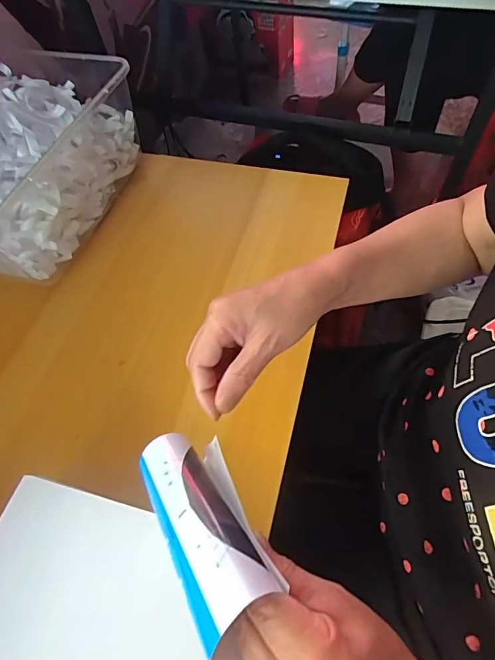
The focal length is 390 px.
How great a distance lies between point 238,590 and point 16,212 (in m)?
0.443

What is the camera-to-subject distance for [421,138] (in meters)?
0.657

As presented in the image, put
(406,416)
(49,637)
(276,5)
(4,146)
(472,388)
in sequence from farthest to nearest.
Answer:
1. (276,5)
2. (4,146)
3. (406,416)
4. (49,637)
5. (472,388)

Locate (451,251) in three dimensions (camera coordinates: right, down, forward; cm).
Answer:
(19.2, -7.5, 34.4)

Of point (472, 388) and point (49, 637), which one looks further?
point (49, 637)

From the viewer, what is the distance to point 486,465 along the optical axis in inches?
9.18

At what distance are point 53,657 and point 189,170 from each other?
528 mm

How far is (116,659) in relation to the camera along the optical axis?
0.312 m

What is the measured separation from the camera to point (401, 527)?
1.204 feet

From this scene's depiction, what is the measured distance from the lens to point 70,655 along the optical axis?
31.0 cm

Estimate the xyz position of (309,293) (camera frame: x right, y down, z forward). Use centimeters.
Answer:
(4.6, -2.8, 27.8)

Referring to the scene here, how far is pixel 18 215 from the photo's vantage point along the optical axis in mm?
452

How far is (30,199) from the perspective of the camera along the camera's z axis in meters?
0.437

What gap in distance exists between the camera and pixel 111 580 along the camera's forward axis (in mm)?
337

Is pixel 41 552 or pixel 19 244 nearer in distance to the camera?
pixel 41 552

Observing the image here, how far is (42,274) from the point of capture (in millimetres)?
464

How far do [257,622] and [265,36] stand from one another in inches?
71.21

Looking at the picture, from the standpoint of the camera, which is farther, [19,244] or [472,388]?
[19,244]

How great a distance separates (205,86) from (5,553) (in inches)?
61.32

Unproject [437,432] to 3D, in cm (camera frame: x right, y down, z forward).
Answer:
(14.5, 7.5, 29.4)

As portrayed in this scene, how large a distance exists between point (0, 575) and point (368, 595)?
0.343m

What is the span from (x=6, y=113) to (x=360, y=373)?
52.9 cm

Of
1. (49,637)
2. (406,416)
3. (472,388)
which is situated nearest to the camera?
(472,388)
